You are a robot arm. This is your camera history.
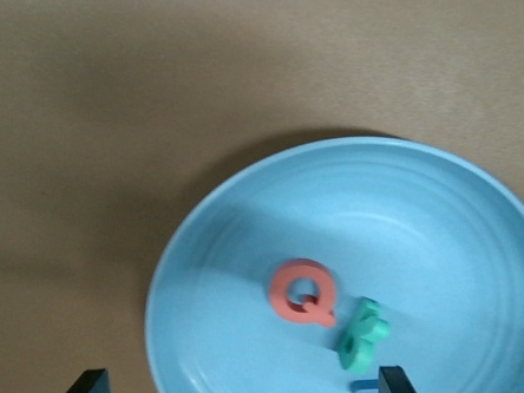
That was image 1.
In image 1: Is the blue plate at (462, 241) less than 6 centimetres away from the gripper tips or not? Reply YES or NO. NO
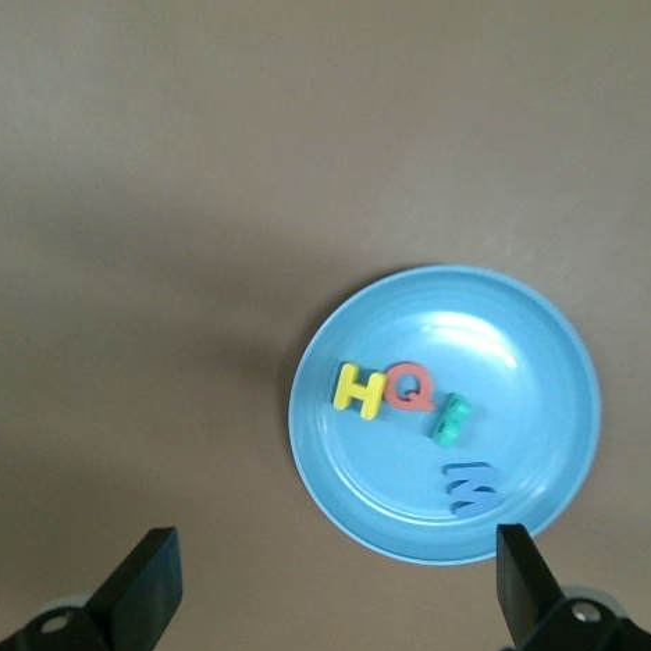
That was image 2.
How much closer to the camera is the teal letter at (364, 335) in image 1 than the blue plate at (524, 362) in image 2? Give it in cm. 13.9 centimetres
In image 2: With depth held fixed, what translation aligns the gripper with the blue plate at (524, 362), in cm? 11.2 centimetres to the right, 2.0 centimetres up
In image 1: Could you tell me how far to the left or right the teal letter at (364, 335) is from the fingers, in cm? 5.4 centimetres to the right
